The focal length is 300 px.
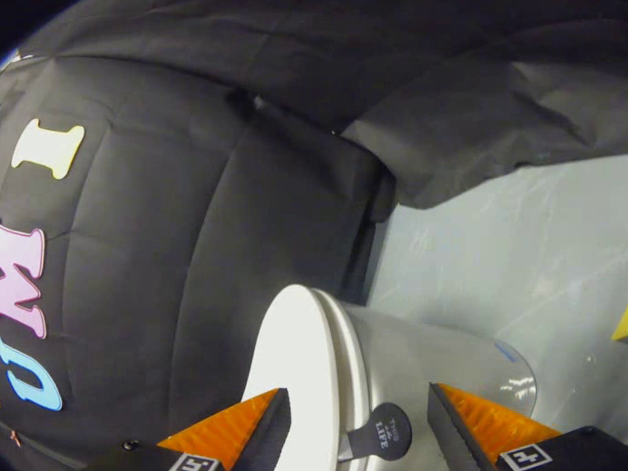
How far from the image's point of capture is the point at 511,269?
0.38 metres

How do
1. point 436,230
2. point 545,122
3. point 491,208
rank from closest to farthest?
1. point 545,122
2. point 491,208
3. point 436,230

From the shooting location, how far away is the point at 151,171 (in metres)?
0.62

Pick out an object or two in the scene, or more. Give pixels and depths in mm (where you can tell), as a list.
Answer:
- floor (567, 250): 292 mm
- toilet lid (299, 386)

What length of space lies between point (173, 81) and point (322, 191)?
0.54 metres

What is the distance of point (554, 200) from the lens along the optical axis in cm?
33.8

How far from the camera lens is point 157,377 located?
2.151ft

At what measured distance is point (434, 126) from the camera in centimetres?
57.5

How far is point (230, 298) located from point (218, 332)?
4.40 inches

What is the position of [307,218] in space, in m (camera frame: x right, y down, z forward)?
(-0.018, -0.050, 0.750)

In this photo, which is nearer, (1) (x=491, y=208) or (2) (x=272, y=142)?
(1) (x=491, y=208)

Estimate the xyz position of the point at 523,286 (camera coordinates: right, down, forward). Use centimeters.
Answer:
(30.1, 7.7, 34.8)

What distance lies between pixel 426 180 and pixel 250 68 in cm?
53.4

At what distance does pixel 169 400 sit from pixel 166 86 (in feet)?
3.20

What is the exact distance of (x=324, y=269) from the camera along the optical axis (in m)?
0.78

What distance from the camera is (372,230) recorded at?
872mm

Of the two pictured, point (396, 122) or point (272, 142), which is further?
point (272, 142)

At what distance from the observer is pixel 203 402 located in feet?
2.28
